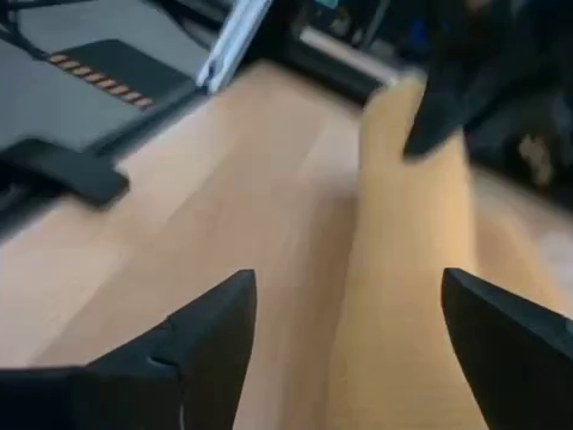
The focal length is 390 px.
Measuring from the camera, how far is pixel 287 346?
0.174m

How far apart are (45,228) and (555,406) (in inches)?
7.38

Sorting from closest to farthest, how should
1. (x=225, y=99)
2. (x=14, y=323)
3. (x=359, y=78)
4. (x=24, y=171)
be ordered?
(x=14, y=323) → (x=24, y=171) → (x=225, y=99) → (x=359, y=78)

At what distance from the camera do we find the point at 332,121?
0.362 meters

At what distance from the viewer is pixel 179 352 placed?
6.1 cm

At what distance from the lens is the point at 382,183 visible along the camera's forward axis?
0.615 ft

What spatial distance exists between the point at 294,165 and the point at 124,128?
0.372 feet

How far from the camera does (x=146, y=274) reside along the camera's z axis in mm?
175

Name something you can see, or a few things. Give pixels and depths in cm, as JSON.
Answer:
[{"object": "towel", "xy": [417, 250], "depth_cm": 16.0}]

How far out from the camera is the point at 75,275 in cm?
16.3

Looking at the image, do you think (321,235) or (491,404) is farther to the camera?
(321,235)

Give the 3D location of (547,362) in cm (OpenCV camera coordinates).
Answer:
(4.2, 2.4, 5.9)

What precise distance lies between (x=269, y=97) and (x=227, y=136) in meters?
0.090

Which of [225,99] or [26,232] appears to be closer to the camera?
[26,232]

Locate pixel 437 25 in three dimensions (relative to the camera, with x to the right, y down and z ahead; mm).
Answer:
(81, -101, 201)

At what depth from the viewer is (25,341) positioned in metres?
0.139

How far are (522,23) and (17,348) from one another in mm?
261

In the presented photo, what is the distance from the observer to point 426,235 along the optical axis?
0.535ft
